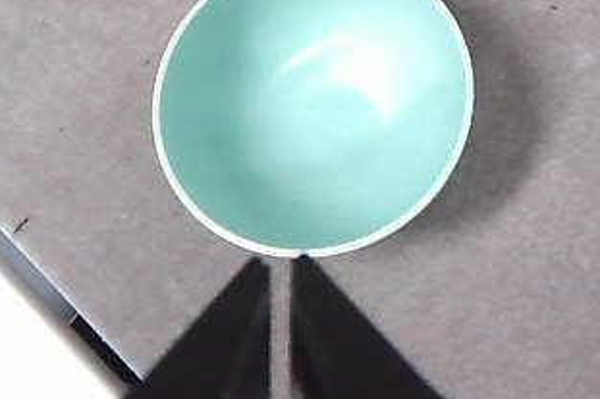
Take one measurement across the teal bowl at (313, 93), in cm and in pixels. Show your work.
Actual span: about 12.2 cm
Edges: (153, 102), (471, 102)
Apparent span = 471 - 153 = 318 px
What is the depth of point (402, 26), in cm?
34.8
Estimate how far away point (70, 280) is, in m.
0.37
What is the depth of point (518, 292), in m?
0.33
